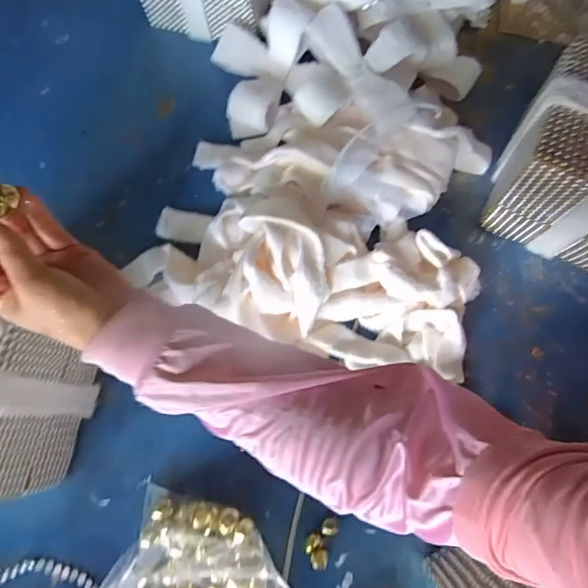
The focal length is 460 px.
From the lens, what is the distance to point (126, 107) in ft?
2.548

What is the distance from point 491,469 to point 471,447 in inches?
0.68

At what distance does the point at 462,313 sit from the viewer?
627 millimetres

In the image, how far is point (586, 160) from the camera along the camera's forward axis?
0.480 m

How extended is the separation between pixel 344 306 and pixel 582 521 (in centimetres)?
42.1

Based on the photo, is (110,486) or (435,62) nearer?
(110,486)

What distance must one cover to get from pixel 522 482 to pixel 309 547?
1.298 ft

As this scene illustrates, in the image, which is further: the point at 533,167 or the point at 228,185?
the point at 228,185

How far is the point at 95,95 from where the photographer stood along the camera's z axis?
0.776m

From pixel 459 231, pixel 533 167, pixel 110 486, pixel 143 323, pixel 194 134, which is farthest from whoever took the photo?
pixel 194 134

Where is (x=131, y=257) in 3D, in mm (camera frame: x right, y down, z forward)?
(-235, -57, 694)

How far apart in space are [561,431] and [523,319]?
0.501 ft

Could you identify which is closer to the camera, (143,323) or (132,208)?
(143,323)

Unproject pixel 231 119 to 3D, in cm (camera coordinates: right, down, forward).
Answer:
(-9.8, -28.2, 72.0)

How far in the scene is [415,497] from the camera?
29.2 centimetres

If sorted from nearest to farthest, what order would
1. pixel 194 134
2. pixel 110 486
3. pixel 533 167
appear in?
pixel 533 167 < pixel 110 486 < pixel 194 134

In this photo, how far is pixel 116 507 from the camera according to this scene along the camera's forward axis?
1.979 ft

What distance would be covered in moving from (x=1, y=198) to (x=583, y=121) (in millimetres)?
576

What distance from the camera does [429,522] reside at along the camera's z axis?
0.293 m

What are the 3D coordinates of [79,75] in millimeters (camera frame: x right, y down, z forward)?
(-363, -376, 782)

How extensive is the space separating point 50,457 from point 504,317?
1.973 ft

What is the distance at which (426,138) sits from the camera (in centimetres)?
64.9

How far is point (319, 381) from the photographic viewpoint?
0.344m
